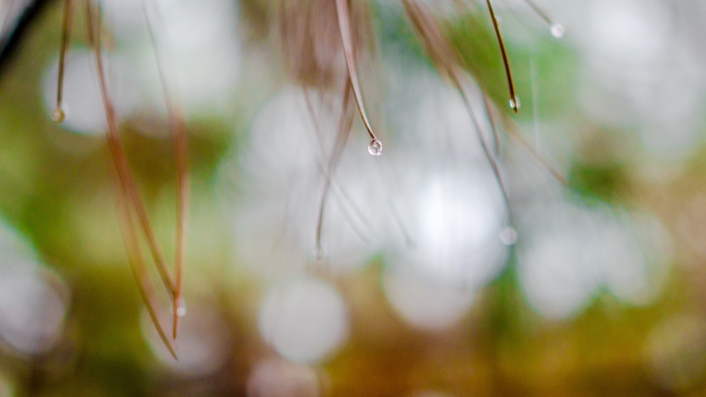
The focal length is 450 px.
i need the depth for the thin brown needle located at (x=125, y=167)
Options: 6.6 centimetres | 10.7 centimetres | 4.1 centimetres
6.6 centimetres
